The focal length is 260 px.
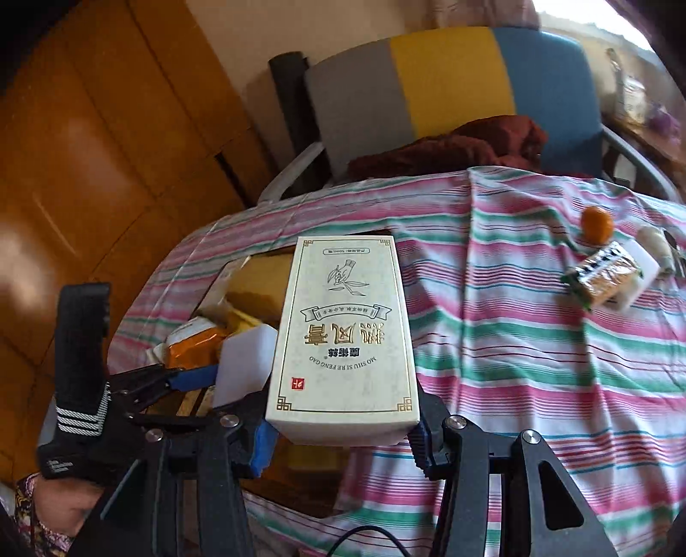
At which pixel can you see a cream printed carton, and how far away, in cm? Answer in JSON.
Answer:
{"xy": [347, 334], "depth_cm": 9.4}

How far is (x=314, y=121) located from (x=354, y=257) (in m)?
1.09

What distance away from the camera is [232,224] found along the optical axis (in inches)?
24.48

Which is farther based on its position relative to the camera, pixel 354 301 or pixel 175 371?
pixel 175 371

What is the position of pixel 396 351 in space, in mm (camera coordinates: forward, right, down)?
(90, 19, 18)

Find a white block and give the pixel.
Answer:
[639, 274]

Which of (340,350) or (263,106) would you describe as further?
(263,106)

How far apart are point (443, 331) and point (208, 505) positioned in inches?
8.63

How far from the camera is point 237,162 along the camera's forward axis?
1106 mm

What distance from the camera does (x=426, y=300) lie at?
0.25m

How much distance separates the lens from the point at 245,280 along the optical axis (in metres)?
0.30

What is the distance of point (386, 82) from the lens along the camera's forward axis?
667mm

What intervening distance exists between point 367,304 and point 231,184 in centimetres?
126.9

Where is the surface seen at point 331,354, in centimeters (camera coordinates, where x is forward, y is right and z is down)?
(8.9, -0.4, 1.9)

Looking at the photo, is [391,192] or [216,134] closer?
[391,192]

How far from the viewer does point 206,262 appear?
53.7 cm

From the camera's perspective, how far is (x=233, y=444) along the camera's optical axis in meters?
0.07

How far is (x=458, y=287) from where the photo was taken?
258 mm

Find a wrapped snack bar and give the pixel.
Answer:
(605, 274)

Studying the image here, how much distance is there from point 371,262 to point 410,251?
20.7 cm

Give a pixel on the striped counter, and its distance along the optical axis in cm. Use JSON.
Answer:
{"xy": [514, 351], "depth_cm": 19.0}
